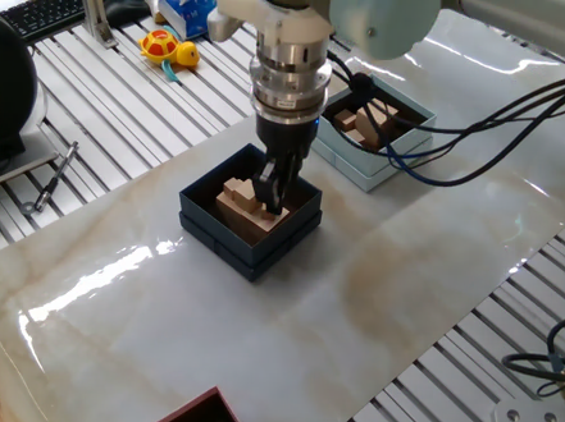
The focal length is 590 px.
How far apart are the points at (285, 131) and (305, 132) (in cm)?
2.5
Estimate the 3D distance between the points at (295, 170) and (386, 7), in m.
0.365
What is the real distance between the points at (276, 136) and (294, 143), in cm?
2.3
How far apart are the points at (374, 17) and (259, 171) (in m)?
0.278
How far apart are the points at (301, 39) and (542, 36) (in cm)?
22.7
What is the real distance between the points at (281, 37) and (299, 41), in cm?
1.9
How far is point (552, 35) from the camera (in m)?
0.420
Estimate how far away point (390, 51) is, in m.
0.474
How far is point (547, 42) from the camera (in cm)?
43.0
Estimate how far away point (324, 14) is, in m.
0.489
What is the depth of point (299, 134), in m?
0.669
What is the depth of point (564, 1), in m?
0.403
